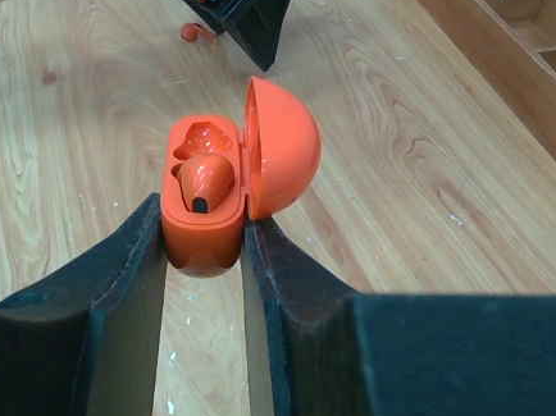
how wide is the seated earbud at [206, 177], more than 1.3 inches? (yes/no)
no
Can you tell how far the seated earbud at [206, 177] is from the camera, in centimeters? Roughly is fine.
12
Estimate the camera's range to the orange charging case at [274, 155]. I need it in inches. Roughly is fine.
4
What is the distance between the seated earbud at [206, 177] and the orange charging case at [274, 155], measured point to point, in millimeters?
18
